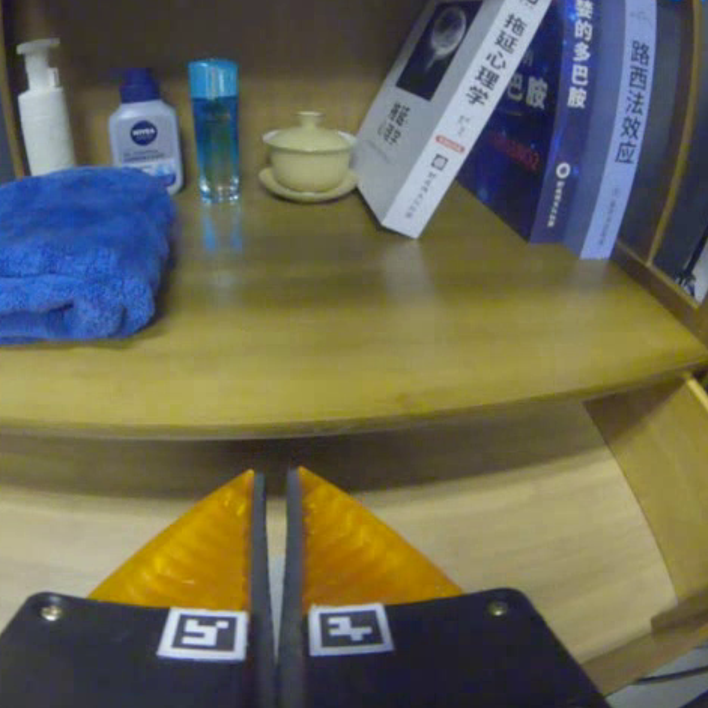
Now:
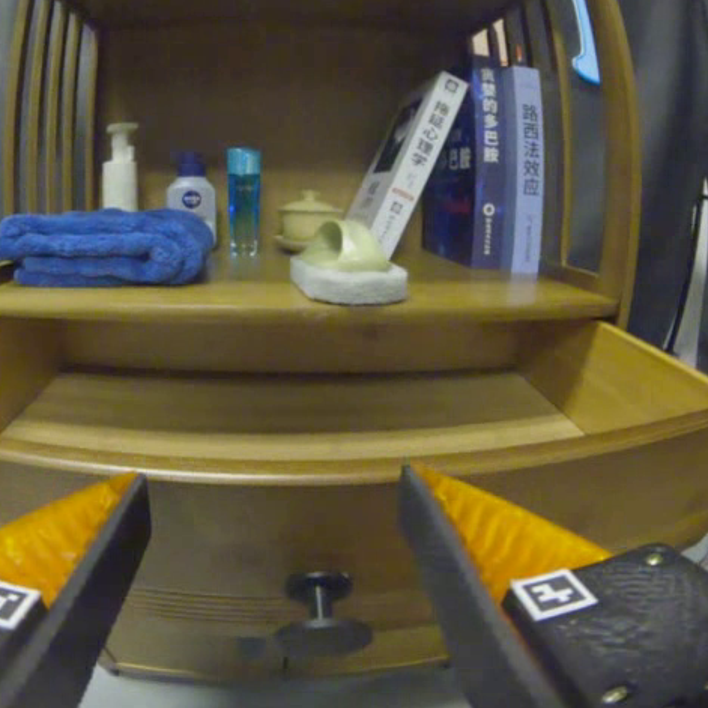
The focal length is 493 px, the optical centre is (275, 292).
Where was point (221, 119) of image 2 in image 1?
[179, 11]
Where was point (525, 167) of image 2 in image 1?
[623, 126]
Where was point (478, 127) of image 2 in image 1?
[565, 57]
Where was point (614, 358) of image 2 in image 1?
[689, 431]
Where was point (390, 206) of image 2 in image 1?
[430, 160]
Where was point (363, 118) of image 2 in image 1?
[378, 5]
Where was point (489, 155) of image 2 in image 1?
[574, 98]
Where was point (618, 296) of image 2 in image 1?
out of view
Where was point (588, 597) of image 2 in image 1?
on the gripper
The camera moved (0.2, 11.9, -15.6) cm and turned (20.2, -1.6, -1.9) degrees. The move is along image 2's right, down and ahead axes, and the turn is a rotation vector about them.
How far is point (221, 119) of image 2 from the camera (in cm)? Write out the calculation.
Same point in image 1: (179, 11)
Lens distortion: too large to triangulate
Estimated depth ≈ 63.1 cm
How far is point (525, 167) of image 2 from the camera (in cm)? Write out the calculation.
Same point in image 1: (623, 126)
Lens distortion: too large to triangulate
Estimated depth ≈ 44.7 cm
